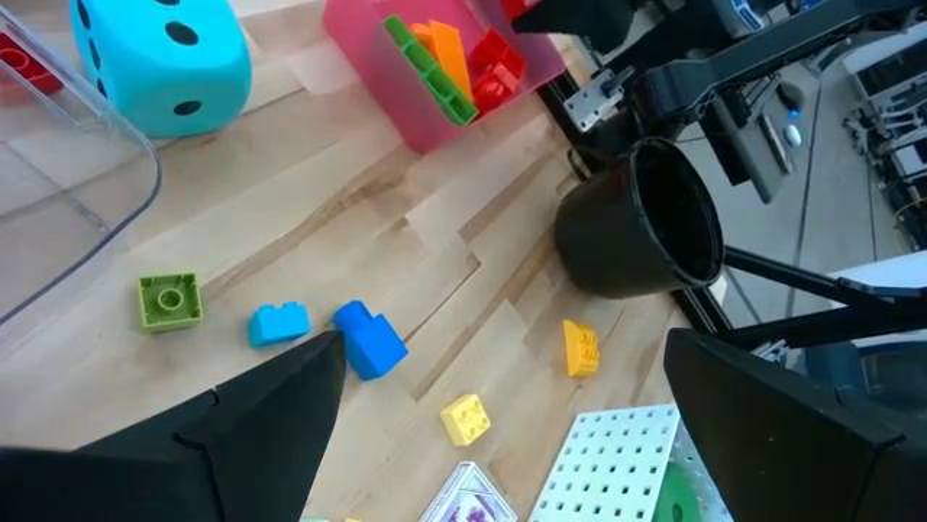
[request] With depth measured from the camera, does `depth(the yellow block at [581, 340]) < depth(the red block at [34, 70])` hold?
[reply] No.
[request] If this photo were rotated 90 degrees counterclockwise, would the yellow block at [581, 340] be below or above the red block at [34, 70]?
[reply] Above.
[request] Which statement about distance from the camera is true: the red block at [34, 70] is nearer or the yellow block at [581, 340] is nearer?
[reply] The red block is nearer.
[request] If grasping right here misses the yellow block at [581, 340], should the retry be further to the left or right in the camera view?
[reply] Right.
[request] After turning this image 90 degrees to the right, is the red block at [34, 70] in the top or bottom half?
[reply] Top.
